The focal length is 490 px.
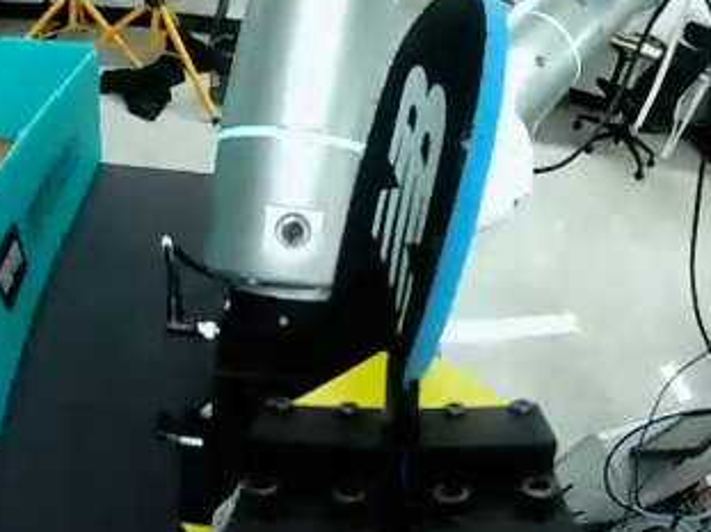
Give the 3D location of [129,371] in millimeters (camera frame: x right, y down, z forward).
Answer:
(-201, 100, 391)

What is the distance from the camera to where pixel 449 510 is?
0.236 feet

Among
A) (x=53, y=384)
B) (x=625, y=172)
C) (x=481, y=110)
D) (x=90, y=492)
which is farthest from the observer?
(x=625, y=172)

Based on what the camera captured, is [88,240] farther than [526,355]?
No

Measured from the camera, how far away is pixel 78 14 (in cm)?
196.8

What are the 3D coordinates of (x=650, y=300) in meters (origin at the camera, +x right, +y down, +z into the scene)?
(1.318, 0.202, 1.890)

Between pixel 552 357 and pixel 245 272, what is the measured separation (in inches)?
59.95

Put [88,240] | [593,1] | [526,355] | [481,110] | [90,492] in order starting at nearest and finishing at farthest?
[481,110] → [90,492] → [593,1] → [88,240] → [526,355]

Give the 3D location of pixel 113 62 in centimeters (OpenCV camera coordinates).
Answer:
(-135.7, -104.6, 222.6)

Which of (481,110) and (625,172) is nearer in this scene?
(481,110)

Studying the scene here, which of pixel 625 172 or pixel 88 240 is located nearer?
pixel 88 240

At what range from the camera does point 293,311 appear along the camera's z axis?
25.8cm

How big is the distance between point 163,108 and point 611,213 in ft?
7.80

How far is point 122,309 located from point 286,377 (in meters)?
0.27

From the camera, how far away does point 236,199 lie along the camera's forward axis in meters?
0.24

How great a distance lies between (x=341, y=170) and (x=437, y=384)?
162mm

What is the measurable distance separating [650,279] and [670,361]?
1.694 ft

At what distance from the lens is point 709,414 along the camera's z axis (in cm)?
92.6

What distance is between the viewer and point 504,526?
68mm

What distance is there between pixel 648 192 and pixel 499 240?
1.50 metres

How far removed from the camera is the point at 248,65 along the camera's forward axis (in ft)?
0.80

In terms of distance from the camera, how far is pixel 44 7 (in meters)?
2.34

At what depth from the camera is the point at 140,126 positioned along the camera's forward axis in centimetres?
192.3
